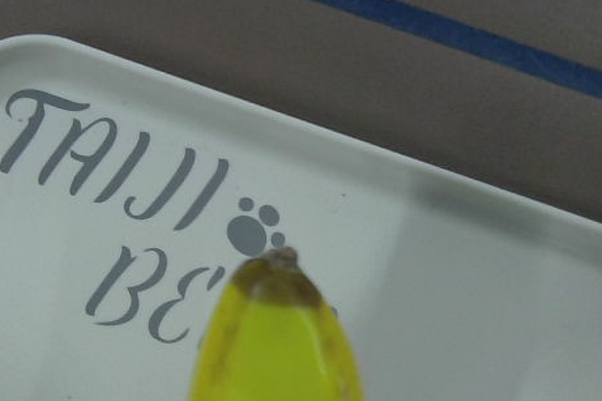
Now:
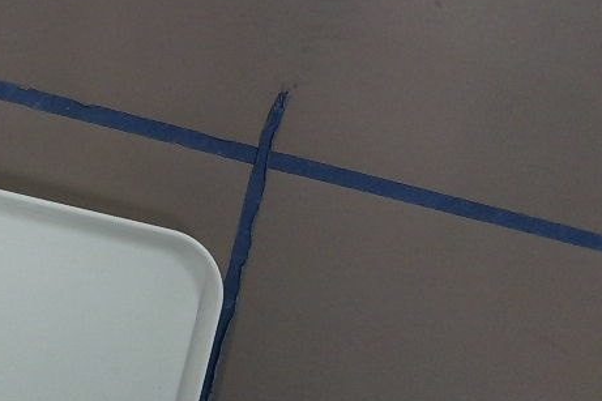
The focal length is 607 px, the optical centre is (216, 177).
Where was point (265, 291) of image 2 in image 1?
out of view
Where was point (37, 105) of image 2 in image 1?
out of view
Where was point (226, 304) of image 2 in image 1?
out of view
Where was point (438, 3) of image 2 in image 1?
out of view
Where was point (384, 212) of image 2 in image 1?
out of view
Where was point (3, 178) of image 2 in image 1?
out of view
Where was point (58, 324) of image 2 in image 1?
out of view
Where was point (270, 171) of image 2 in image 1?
out of view
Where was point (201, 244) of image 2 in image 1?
out of view
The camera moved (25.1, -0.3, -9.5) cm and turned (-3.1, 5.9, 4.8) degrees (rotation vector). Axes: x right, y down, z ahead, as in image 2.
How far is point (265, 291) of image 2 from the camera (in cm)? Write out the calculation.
Same point in image 1: out of view, so can't triangulate
Estimated depth ≈ 33.8 cm
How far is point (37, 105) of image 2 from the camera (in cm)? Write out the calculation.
Same point in image 1: out of view, so can't triangulate
Estimated depth ≈ 32.4 cm
